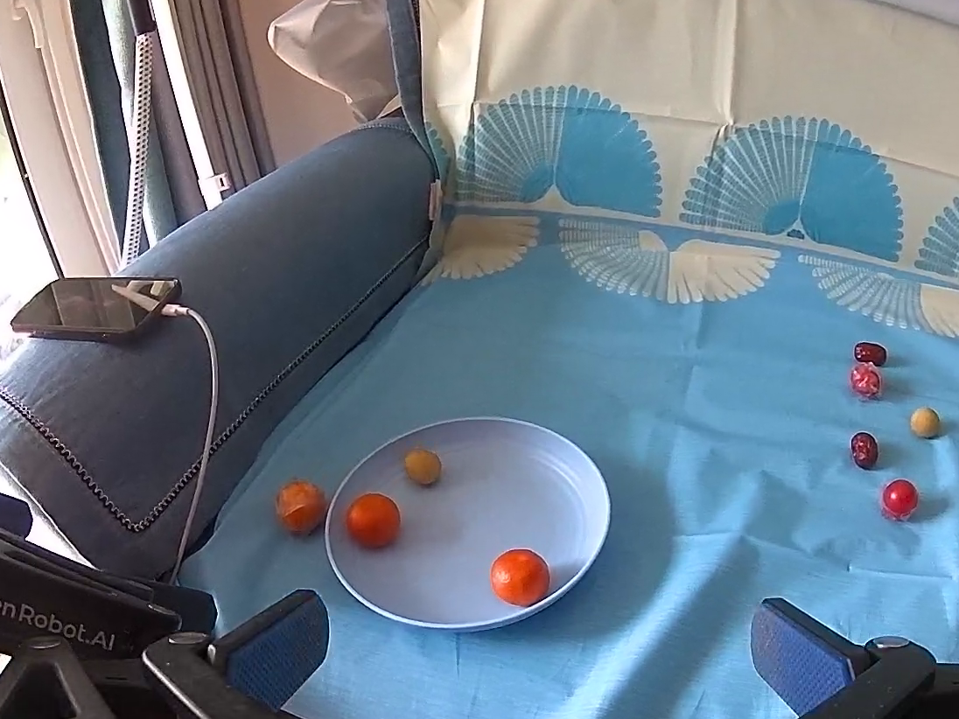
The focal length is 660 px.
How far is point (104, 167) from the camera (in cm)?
84.7
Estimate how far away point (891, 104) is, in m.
0.599
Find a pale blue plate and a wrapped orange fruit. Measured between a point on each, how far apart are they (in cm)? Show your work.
Pale blue plate: at (547, 464), depth ≈ 49.4 cm
Wrapped orange fruit: at (299, 506), depth ≈ 44.8 cm
Offset in the image plane ≈ 18.1 cm
Depth offset = 49.4 − 44.8 = 4.6 cm
Straight-line distance = √(offset in the image plane² + depth offset²) = √(18.1² + 4.6²) = 18.7 cm
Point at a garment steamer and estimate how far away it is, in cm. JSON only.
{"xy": [136, 18], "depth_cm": 62.4}
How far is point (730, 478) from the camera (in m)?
0.482
